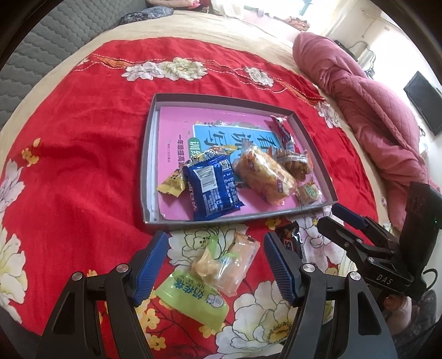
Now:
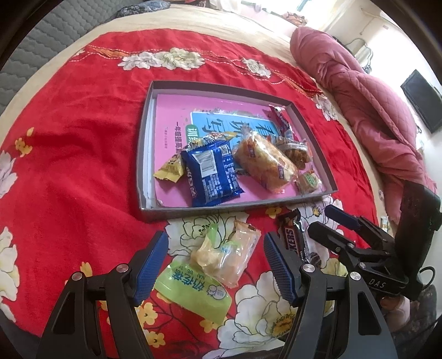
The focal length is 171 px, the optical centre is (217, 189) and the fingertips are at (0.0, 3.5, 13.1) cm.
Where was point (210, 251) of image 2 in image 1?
[210, 262]
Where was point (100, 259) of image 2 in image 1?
[105, 267]
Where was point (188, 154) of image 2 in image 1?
[190, 170]
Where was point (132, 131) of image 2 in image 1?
[136, 144]
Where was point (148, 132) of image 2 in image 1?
[151, 146]
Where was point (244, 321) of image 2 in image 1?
[242, 327]
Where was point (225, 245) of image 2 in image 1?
[224, 257]
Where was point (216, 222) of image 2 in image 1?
[216, 234]
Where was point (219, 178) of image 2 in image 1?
[219, 193]
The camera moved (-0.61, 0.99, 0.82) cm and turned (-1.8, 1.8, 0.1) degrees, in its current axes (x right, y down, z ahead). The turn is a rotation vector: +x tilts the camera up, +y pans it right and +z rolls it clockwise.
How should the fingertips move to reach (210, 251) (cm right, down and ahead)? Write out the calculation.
Same point in image 1: (210, 262)
Lens distortion: small
Corrected for the turn = (210, 262) rotated by (1.8, -1.8, -0.1) degrees = (205, 256)
Shift in x = 205 - 210 = -5 px, too small to triangulate
Depth ~ 15.8 cm
Right of the camera ~ -0.6 cm
Down from the camera ~ 6.0 cm
From the fingertips = (right, down, depth) - fingertips = (-0.6, 6.0, 15.8) - (0.0, 3.5, 13.1) = (-0.6, 2.5, 2.7) cm
Is that point where the fingertips would close? no
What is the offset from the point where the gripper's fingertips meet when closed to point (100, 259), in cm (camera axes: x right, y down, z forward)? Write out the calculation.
Same point in image 1: (105, 267)
Lens distortion: too large to triangulate
Depth ~ 12.9 cm
Right of the camera ~ -11.6 cm
Down from the camera ~ 6.9 cm
From the fingertips = (right, down, depth) - fingertips = (-11.6, 6.9, 12.9) - (0.0, 3.5, 13.1) = (-11.6, 3.4, -0.2) cm
Is that point where the fingertips would close? no
